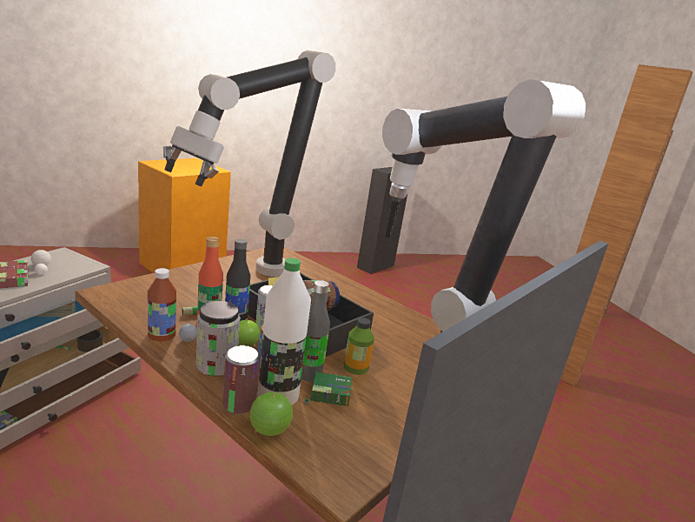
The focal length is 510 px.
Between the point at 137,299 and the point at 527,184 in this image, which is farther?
the point at 137,299

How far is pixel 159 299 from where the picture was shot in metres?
1.164

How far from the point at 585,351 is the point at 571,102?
1.793 m

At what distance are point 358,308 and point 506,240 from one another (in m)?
0.443

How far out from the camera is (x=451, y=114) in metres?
1.134

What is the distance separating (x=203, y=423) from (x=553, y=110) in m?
1.608

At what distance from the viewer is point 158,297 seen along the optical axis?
116.1cm

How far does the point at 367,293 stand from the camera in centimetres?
161.4

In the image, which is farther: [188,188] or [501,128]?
[188,188]

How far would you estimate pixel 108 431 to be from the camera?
5.918ft

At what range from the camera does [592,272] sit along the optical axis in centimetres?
113.8

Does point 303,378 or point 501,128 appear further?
point 303,378

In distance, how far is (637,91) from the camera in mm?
2088

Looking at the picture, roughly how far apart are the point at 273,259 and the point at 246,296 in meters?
0.350

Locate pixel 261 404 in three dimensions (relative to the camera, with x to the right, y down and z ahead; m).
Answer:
(-0.159, 0.267, 0.940)

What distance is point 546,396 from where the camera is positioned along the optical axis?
123.5 cm

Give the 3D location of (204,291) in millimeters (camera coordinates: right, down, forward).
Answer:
(-354, 74, 1254)
